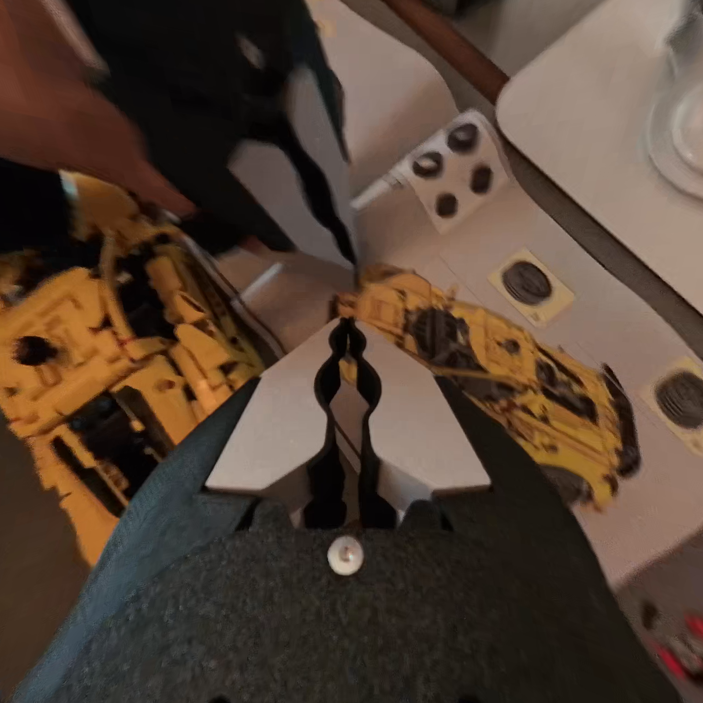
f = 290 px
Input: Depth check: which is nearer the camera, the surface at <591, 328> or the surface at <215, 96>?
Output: the surface at <215, 96>
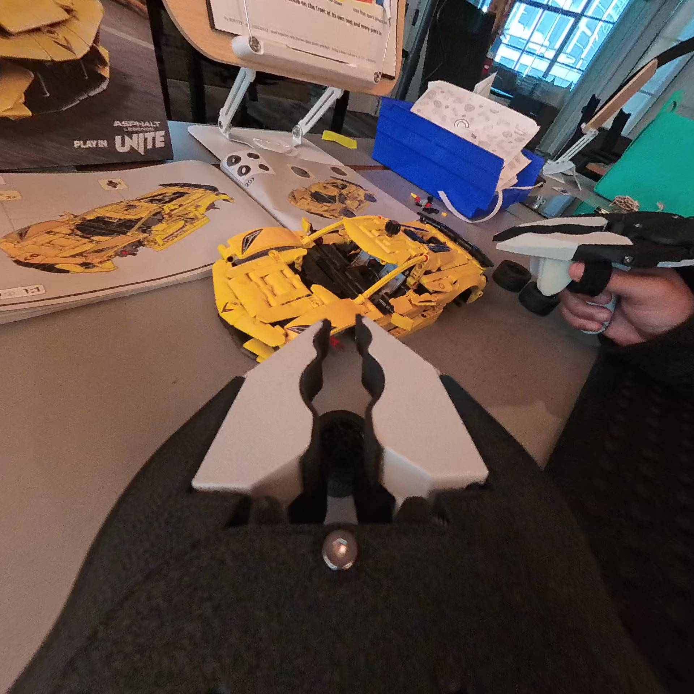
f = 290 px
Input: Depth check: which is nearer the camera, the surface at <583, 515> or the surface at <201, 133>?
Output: the surface at <583, 515>
